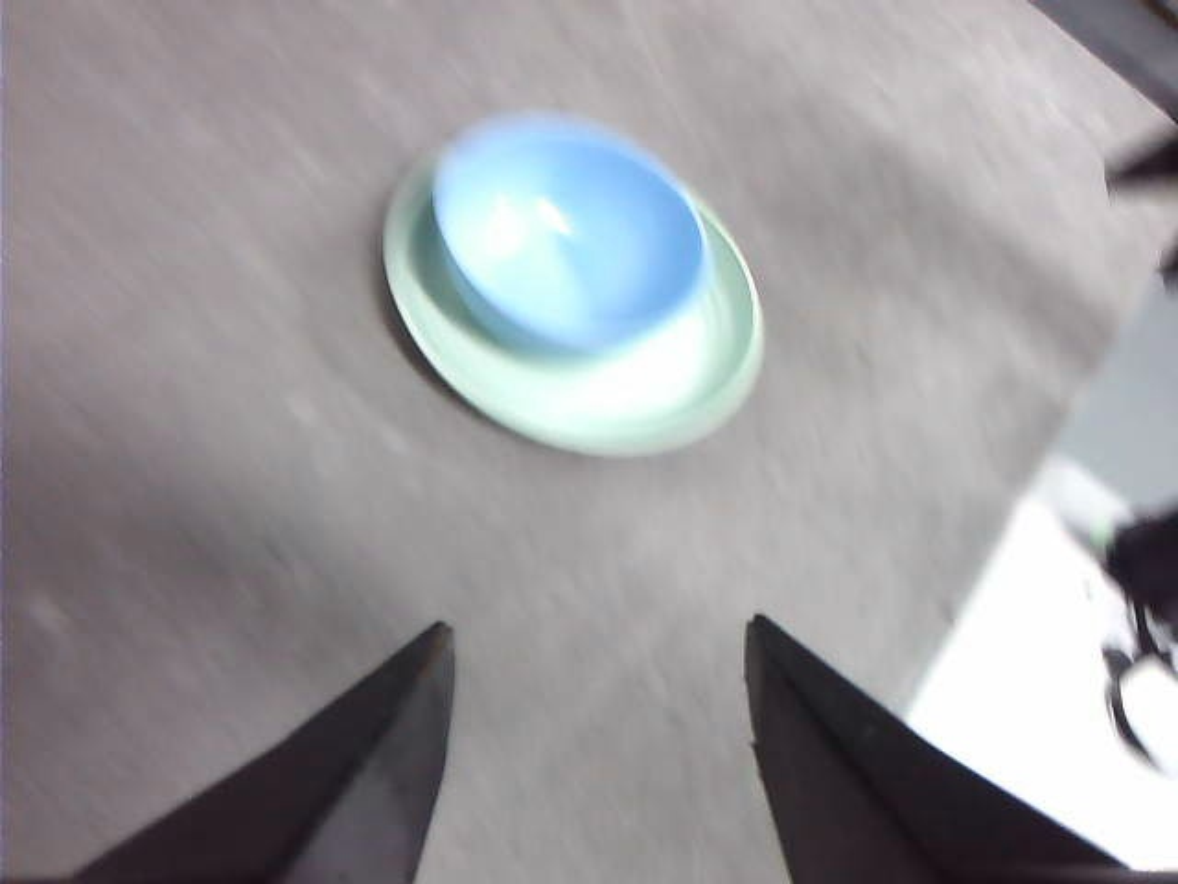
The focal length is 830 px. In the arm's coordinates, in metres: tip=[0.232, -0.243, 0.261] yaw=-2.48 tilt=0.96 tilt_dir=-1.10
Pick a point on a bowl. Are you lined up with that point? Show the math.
Bowl: at (569, 232)
Where the gripper would land, going straight down: (447, 854)
Offset right in the image ≈ 0.036 m
Offset up in the image ≈ 0.318 m
Image right, in the arm's axes = (cos(yaw), sin(yaw)) = (cos(-2.48), sin(-2.48)) = (-0.789, -0.614)
Image up, in the arm's axes = (-sin(yaw), cos(yaw)) = (0.614, -0.789)
Move = offset right · image right + offset up · image up = 0.036 · (-0.789, -0.614) + 0.318 · (0.614, -0.789) = (0.167, -0.273) m
Goal = tip + move = (0.232, -0.243) + (0.167, -0.273) = (0.399, -0.516) m
Length of the move = √(0.167² + (-0.273)²) = 0.320 m
Lined up (within 0.02 m)? 0.320 ≥ 0.02, so no
